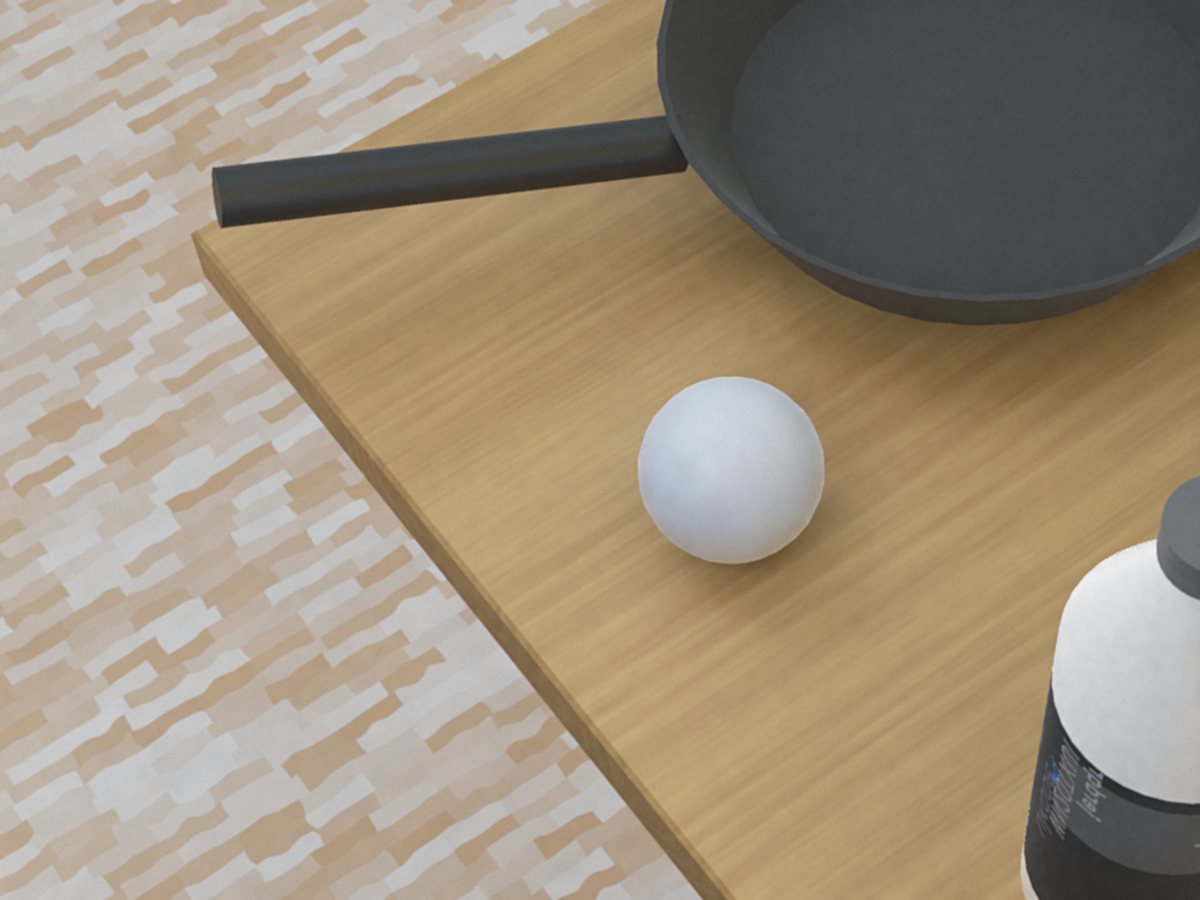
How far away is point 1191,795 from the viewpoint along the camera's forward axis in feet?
2.103

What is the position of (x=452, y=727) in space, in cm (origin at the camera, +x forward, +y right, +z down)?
(166.2, -10.0, 18.9)

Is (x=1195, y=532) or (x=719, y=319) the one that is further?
(x=719, y=319)

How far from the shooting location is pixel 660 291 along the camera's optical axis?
0.908 meters

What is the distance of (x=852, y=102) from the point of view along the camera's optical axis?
95.0cm

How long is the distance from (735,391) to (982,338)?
12.5 cm

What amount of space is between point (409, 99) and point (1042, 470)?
4.005ft

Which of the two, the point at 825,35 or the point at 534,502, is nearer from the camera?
the point at 534,502

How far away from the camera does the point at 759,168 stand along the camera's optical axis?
0.934 meters

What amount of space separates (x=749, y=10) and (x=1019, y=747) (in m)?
0.330

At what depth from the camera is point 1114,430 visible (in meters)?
0.859

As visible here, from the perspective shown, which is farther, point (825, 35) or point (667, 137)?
point (825, 35)

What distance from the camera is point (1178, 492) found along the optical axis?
1.980ft

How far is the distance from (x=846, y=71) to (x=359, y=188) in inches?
8.35

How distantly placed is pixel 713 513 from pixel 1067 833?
0.165m

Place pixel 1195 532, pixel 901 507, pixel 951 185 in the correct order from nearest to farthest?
pixel 1195 532
pixel 901 507
pixel 951 185

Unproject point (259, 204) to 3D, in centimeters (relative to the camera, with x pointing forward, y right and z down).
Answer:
(85.7, -11.9, -8.6)

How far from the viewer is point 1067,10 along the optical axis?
0.969 meters

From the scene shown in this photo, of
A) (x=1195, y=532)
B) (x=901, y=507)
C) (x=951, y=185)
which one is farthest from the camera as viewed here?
(x=951, y=185)

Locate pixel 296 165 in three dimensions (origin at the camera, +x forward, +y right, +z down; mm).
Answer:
(862, -107, -100)

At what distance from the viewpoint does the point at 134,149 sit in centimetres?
198.5

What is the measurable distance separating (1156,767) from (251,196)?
0.387 meters

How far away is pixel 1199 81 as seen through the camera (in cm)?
94.3
